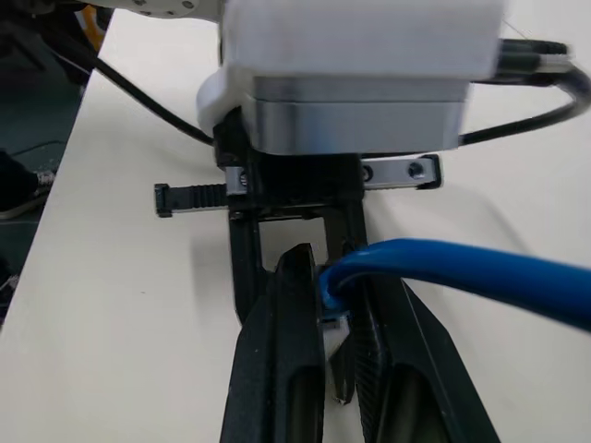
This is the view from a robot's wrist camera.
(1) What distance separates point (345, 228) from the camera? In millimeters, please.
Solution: About 127 mm
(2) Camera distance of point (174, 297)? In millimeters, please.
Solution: About 166 mm
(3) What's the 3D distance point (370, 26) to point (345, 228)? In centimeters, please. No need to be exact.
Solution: About 8 cm
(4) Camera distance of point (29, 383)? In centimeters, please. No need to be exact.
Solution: About 15 cm
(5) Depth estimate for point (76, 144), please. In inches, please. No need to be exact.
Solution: About 9 in
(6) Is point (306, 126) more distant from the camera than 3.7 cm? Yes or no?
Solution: Yes
